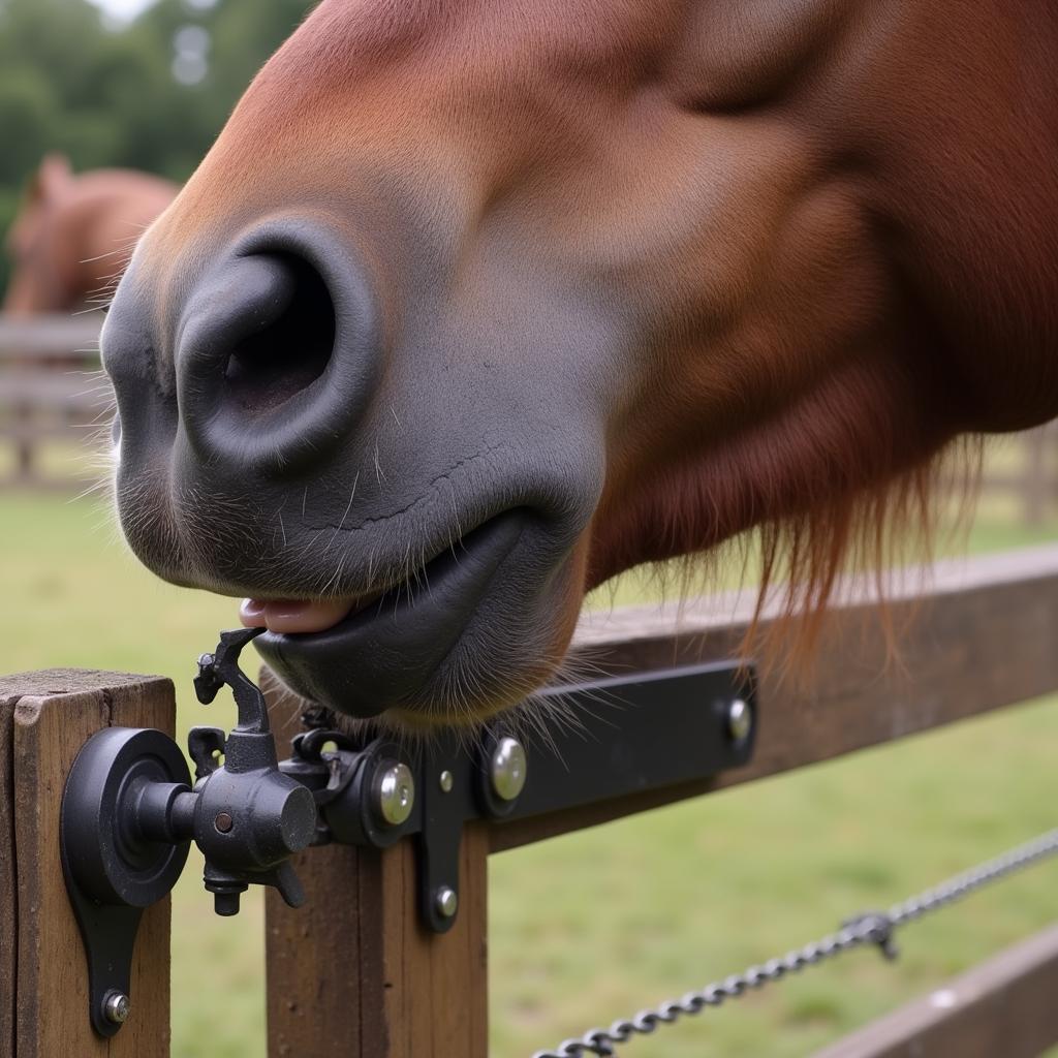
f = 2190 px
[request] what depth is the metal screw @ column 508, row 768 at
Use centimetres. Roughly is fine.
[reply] 77 centimetres.
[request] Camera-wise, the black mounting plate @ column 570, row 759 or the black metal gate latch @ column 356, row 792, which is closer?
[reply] The black metal gate latch.
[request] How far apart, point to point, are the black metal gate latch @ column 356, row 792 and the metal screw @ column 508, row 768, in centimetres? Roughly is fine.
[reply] 8 centimetres.
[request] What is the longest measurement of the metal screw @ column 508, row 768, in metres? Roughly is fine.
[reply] 0.02 metres.
